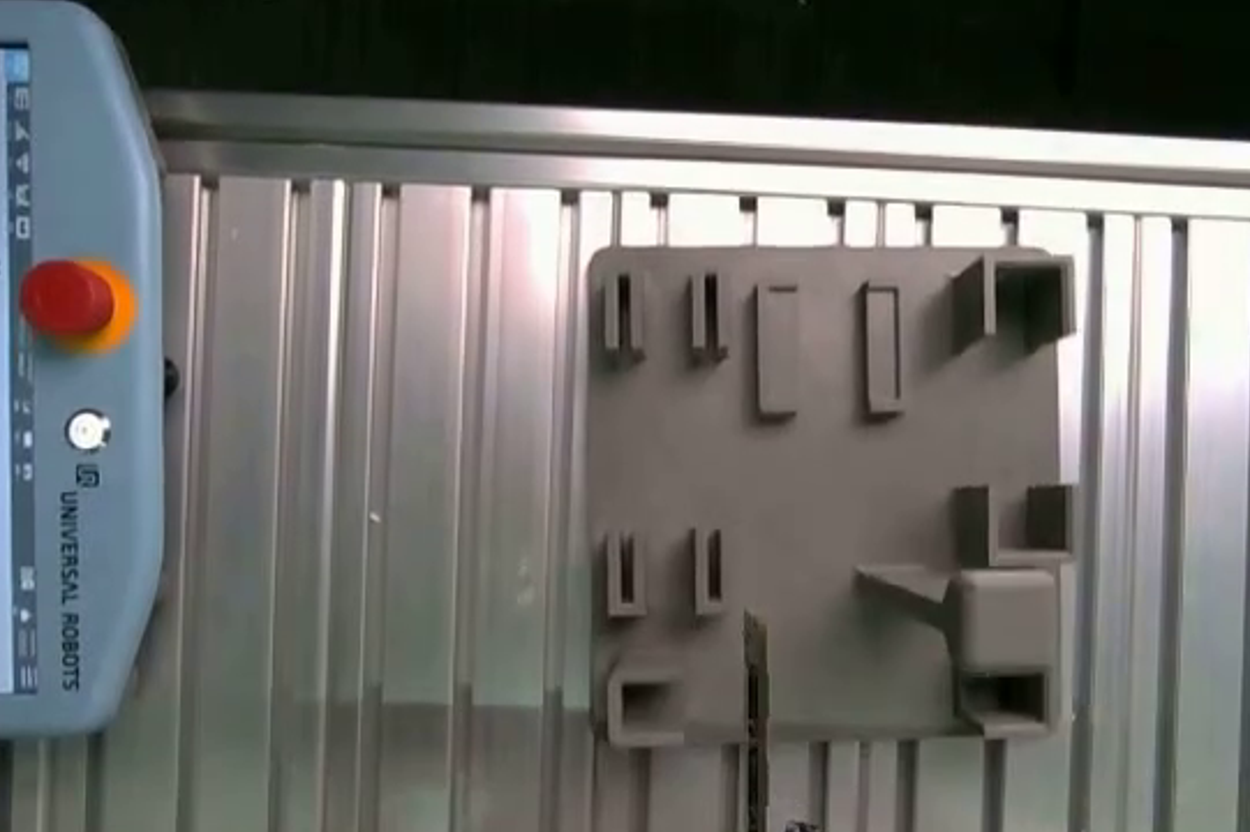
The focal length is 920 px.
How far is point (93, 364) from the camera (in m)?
0.358
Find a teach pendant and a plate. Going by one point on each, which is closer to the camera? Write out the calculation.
Teach pendant: at (56, 380), depth ≈ 35.8 cm
Plate: at (819, 493), depth ≈ 40.0 cm
Depths: 35.8 < 40.0
Closer: teach pendant
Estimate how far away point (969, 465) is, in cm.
40.2
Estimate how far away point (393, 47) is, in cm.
115.5
